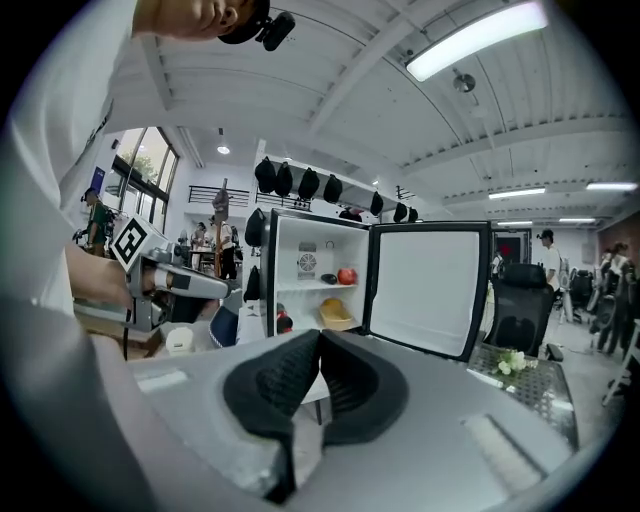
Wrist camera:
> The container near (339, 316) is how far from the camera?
0.680 metres from the camera.
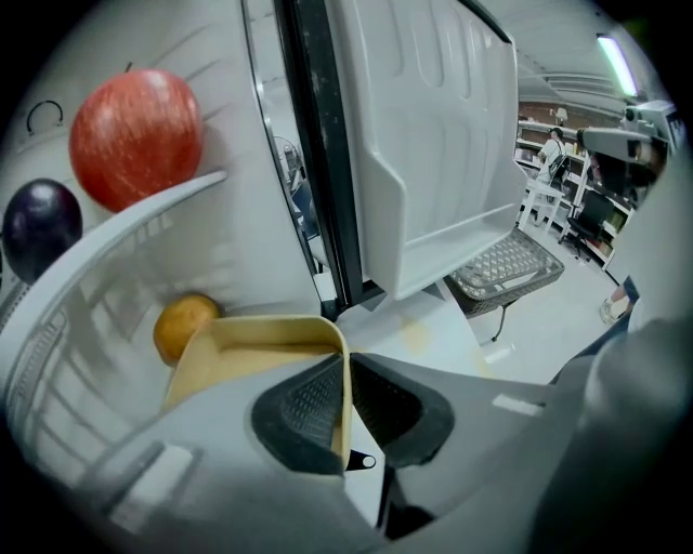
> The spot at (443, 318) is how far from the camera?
0.232 metres from the camera.
